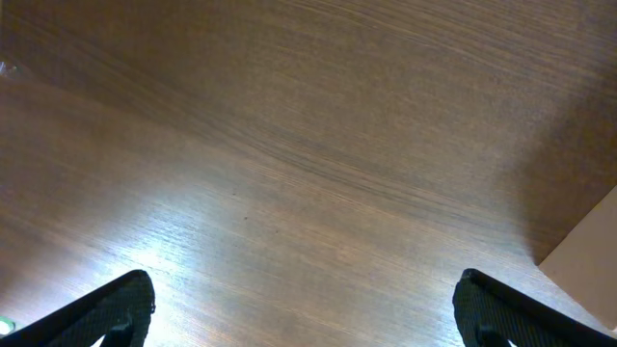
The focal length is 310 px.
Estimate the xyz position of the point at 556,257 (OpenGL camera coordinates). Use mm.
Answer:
(261, -88, -327)

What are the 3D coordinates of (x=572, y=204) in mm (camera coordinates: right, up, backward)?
(271, -31, -320)

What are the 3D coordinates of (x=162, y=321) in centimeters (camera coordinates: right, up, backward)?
(-20.7, -20.6, -43.5)

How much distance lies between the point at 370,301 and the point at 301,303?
0.283ft

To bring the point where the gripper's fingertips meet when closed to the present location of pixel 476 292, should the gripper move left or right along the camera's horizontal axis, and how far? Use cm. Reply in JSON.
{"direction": "right", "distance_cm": 4.6}

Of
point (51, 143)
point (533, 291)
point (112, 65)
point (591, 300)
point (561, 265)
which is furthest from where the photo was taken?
point (51, 143)

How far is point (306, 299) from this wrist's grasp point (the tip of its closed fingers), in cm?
32.0

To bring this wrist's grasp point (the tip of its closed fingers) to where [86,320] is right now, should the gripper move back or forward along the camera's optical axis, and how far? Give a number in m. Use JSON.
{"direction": "back", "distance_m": 0.028}

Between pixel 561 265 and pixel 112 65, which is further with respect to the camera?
pixel 112 65

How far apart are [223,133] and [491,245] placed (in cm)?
32.7

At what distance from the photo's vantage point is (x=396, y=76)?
1.063 feet

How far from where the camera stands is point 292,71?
0.340 meters

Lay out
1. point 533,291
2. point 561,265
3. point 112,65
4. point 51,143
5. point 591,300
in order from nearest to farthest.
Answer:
point 591,300 < point 561,265 < point 533,291 < point 112,65 < point 51,143

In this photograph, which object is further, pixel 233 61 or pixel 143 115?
pixel 143 115

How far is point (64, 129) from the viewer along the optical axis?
0.401 meters

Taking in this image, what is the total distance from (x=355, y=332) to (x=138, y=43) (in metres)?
0.435

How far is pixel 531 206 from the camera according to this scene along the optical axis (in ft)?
1.072

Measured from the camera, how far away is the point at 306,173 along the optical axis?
0.360 meters

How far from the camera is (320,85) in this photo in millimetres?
338

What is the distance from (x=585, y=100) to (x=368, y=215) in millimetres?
239

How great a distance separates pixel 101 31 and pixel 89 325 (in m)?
0.412

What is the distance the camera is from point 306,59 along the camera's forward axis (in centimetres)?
33.5

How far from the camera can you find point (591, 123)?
30.3 cm

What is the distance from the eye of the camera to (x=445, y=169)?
33.3 centimetres

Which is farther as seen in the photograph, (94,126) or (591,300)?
(94,126)

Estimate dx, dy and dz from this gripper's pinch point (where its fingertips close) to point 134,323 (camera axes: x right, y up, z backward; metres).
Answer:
(-0.047, -0.007, 0.010)
